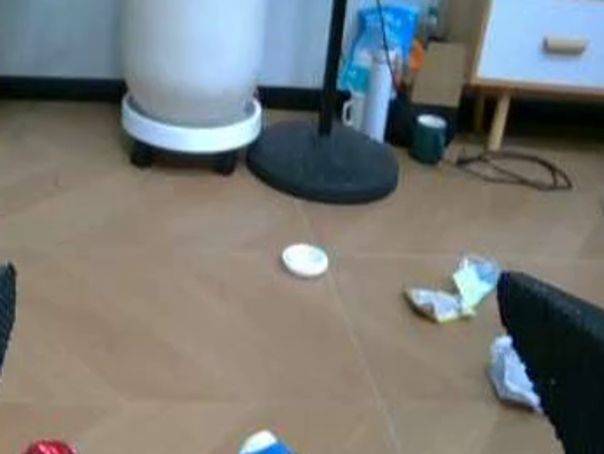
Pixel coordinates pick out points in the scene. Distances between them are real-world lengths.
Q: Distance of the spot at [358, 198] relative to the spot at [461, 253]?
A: 26.8 centimetres
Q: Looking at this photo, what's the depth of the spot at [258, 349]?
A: 97.5 centimetres
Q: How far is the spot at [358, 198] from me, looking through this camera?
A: 148.0 centimetres
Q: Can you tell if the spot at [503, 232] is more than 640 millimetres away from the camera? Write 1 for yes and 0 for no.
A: 1
